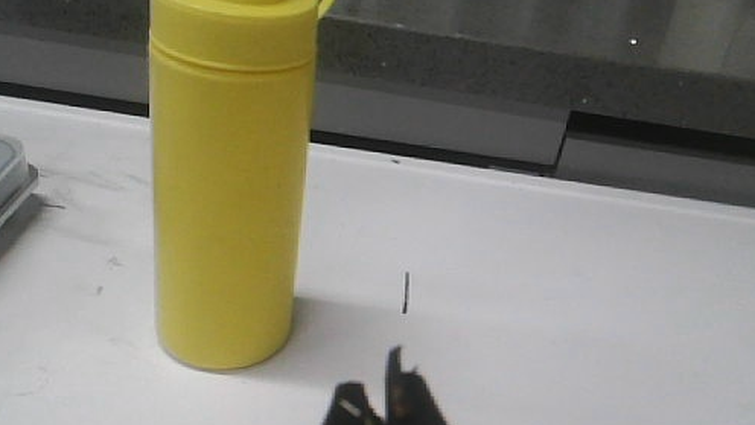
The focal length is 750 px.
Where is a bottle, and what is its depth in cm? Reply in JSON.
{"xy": [232, 22], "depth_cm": 25.3}
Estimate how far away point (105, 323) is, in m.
0.353
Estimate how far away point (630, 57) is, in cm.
50.5
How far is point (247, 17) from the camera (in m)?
0.254
